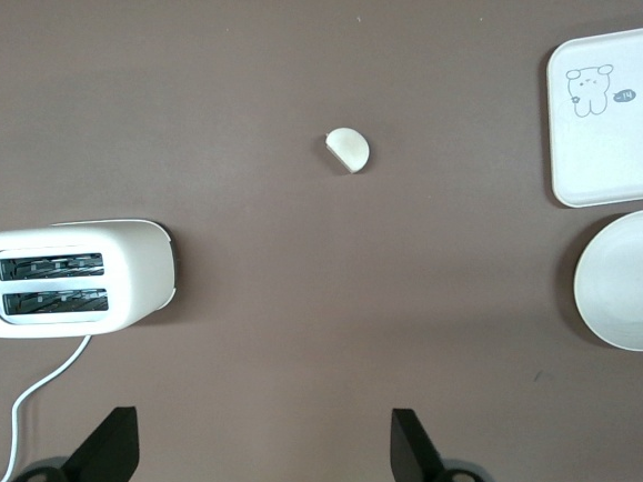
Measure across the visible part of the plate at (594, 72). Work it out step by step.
Real size ≈ 22.1 cm
Edge pixels: (595, 37), (595, 204)
Size in the image = 204 − 37 = 167 px
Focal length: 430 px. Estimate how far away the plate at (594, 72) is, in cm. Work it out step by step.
Distance = focal length × real size ÷ size in the image = 430 × 22.1 ÷ 167 = 56.9 cm
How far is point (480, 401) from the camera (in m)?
0.653
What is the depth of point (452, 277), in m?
0.628
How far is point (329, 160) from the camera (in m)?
0.615
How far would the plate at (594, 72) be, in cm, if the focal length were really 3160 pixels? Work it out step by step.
Distance = focal length × real size ÷ size in the image = 3160 × 22.1 ÷ 167 = 418.2 cm
